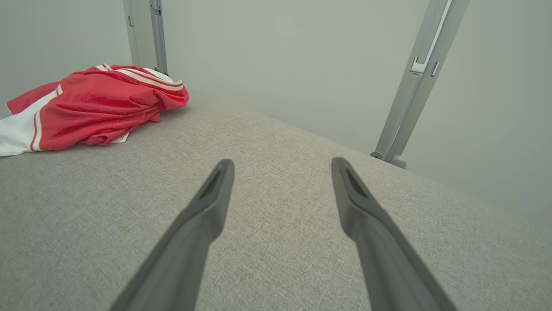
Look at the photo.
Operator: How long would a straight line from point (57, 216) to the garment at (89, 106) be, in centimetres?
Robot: 16.4
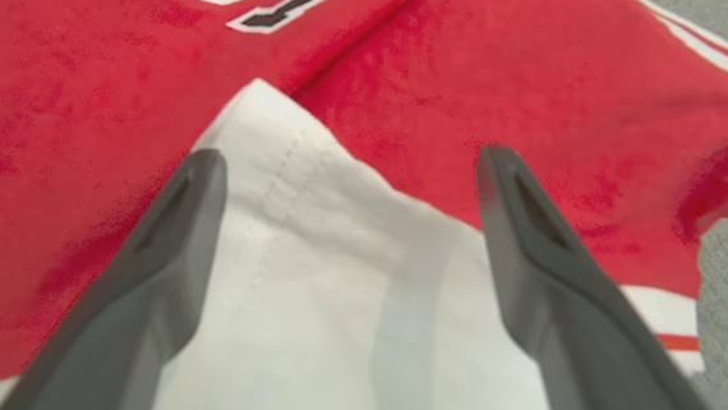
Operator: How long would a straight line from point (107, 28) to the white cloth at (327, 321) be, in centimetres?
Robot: 7.6
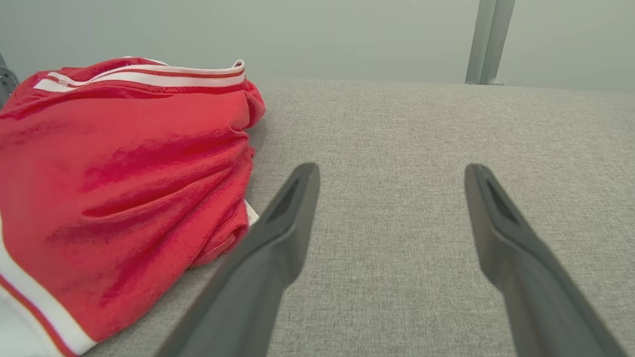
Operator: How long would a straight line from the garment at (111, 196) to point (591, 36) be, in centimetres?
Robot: 84.4
